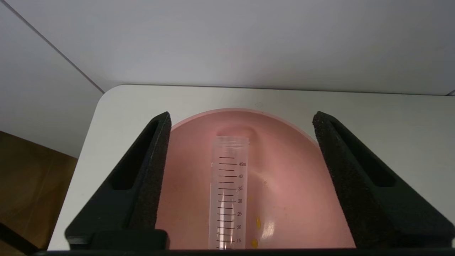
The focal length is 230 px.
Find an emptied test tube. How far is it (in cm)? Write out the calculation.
Location: (228, 198)
Edge pixels: (210, 192), (246, 193)
Size in pixels = sqrt((246 - 210)^2 + (193 - 192)^2) = 36 px
Real size ≈ 2.9 cm
Distance = focal length * real size / size in pixels = 230 * 2.9 / 36 = 18.5 cm
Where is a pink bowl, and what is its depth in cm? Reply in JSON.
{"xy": [284, 170], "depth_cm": 19.3}
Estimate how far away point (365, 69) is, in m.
0.216
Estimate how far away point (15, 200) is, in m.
1.072
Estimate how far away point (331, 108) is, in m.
0.247
